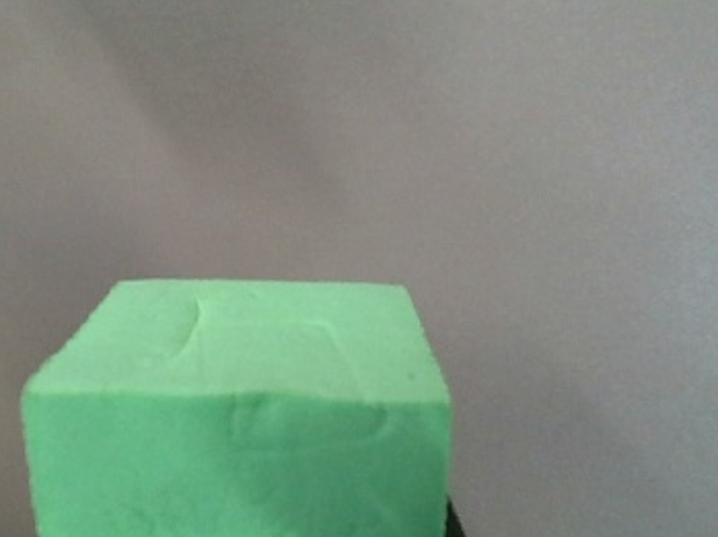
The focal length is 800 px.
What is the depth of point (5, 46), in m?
0.33
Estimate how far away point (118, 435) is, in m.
0.11
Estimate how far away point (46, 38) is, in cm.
31.9
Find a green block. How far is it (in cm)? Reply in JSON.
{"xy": [237, 441], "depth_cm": 10.7}
